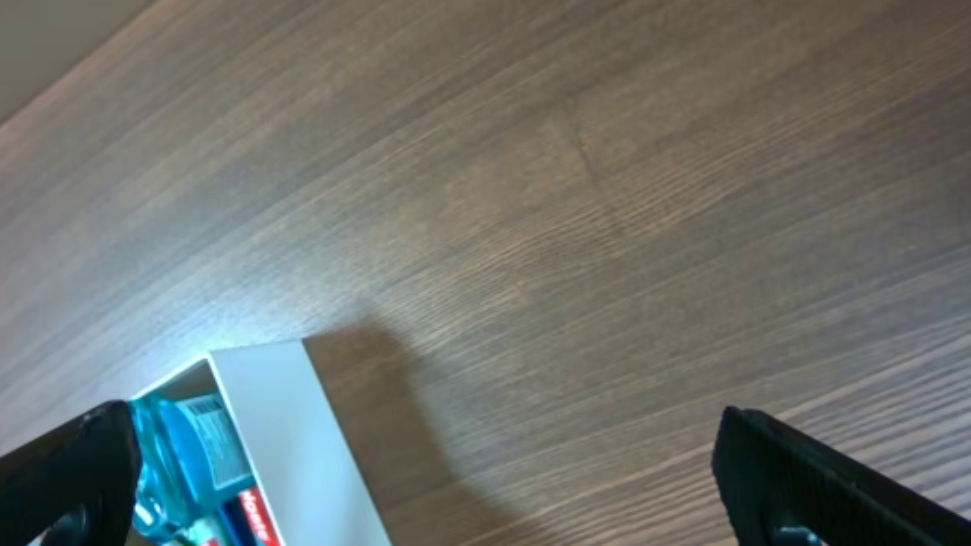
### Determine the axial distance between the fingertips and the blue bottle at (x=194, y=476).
About 0.170m

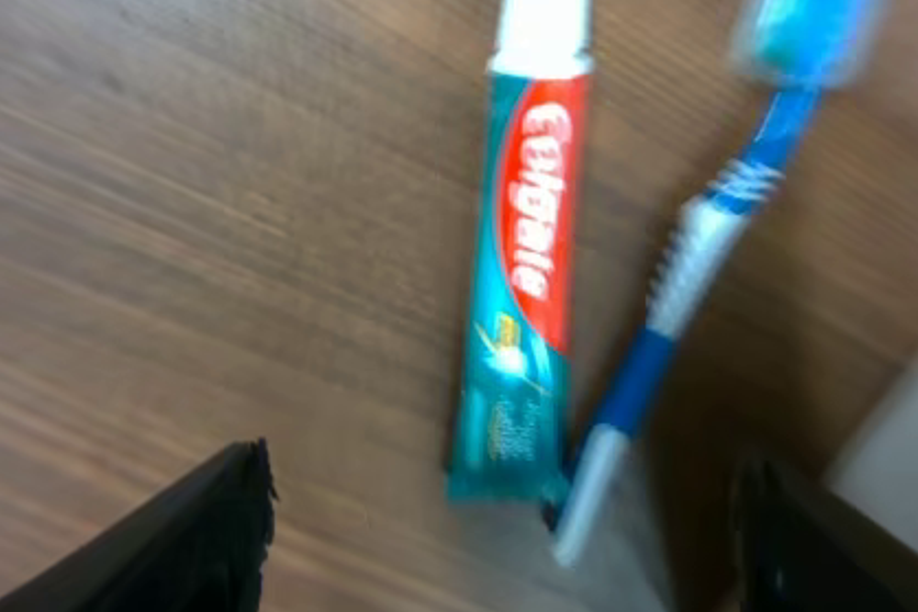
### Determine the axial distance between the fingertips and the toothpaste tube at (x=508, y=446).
About 0.077m

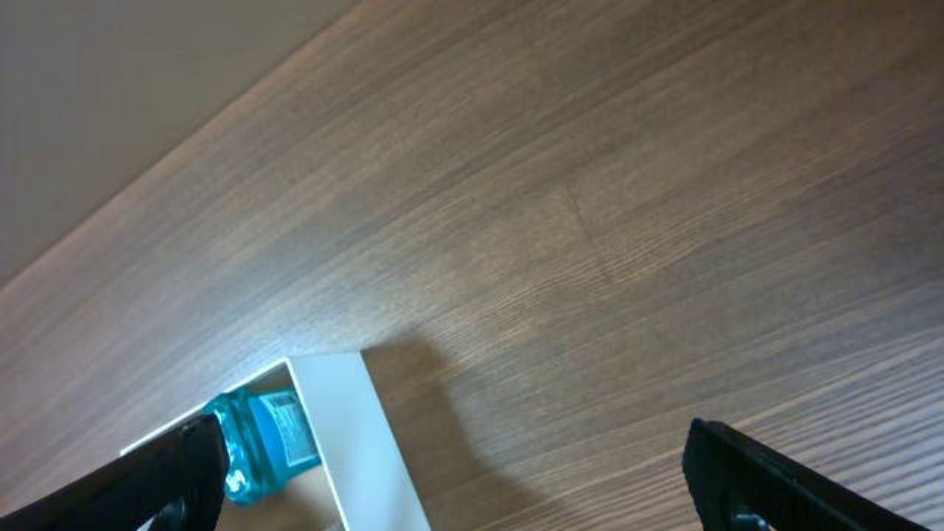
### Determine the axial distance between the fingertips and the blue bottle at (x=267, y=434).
About 0.189m

